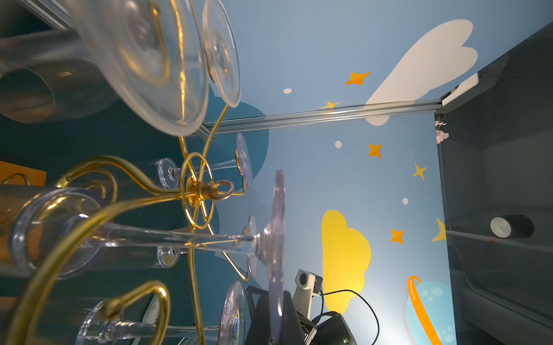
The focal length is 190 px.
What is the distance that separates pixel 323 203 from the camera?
0.70 meters

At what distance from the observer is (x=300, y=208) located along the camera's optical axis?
0.71 metres

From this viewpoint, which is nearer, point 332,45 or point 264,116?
point 332,45

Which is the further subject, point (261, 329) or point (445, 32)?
point (445, 32)

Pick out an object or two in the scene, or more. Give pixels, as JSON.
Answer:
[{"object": "wine glass rack", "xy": [197, 188]}]

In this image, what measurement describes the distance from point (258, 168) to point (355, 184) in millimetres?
354

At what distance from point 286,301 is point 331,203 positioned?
64.5 centimetres

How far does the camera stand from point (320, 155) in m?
0.70

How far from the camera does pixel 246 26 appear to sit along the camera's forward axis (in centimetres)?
34.9

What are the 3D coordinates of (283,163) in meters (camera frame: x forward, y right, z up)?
(0.719, 0.040, 0.084)

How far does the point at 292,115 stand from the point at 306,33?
0.33 meters

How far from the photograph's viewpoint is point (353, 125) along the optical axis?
693 millimetres

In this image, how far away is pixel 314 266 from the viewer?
701 millimetres

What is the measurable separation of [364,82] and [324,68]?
14.0 centimetres

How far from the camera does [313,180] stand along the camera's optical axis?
70.6 cm

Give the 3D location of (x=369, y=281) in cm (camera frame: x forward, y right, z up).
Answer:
(68.1, 34.1, -30.6)

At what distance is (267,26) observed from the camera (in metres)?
0.35

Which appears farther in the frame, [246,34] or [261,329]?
[246,34]
